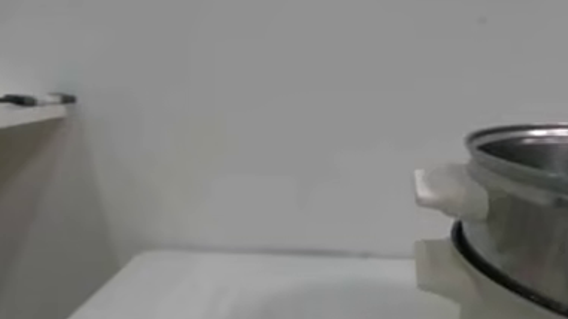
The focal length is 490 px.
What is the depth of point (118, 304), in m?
0.57
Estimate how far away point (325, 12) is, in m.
0.62
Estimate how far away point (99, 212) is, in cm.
72.1
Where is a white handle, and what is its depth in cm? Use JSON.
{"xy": [449, 194], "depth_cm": 31.5}
